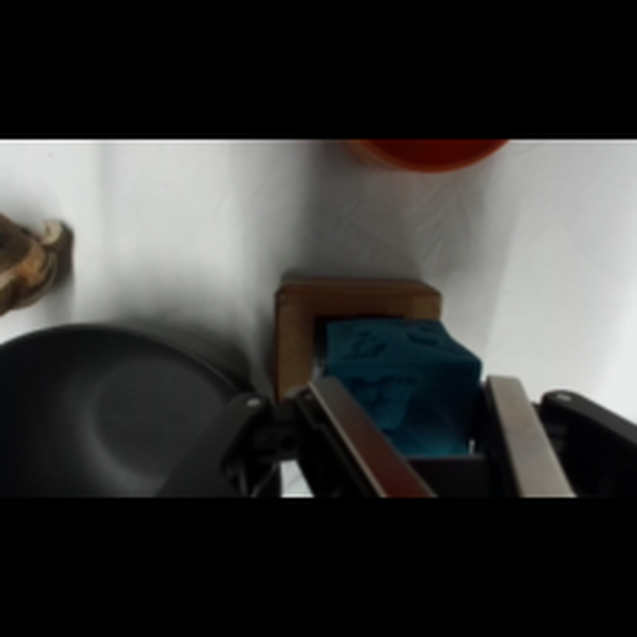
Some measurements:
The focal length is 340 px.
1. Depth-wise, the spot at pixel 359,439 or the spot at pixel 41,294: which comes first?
spot at pixel 359,439
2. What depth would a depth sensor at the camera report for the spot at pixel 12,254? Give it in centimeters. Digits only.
17.1
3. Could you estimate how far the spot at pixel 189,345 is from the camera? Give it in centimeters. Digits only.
17.1
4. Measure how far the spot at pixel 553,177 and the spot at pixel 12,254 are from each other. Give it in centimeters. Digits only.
29.4
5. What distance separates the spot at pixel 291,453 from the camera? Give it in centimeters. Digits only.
10.9
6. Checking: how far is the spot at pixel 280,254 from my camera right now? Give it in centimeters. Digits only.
20.9
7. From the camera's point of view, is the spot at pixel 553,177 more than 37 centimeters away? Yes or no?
no
